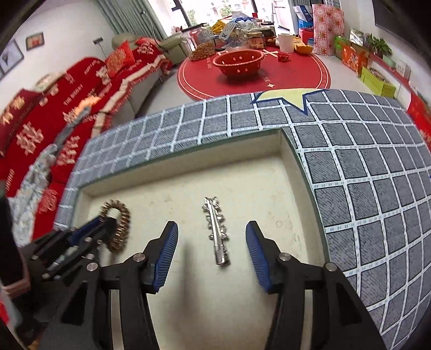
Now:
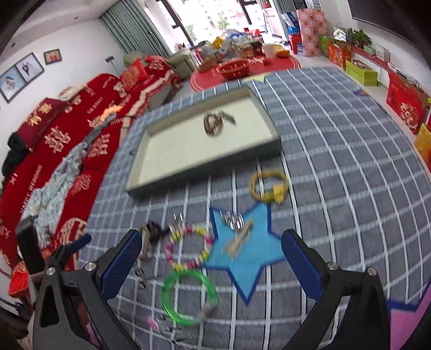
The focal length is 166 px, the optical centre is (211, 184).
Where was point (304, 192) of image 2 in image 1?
out of view
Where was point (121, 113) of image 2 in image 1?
[96, 108]
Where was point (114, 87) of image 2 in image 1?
[97, 73]
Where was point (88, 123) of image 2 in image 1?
[63, 116]
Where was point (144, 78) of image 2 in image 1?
[130, 63]
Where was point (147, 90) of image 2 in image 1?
[130, 78]
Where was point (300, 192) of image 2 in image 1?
out of view
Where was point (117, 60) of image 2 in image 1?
[105, 42]
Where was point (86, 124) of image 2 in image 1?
[61, 118]
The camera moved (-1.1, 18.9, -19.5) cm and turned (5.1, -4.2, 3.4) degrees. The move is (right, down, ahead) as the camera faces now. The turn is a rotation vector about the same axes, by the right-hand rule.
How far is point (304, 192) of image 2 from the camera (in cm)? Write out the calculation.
In image 1: out of view, so can't triangulate
Estimated depth ≈ 18.9 cm
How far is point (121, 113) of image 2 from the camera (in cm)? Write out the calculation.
In image 1: (96, 108)
Lens distortion: too large to triangulate
Estimated depth ≈ 115.9 cm
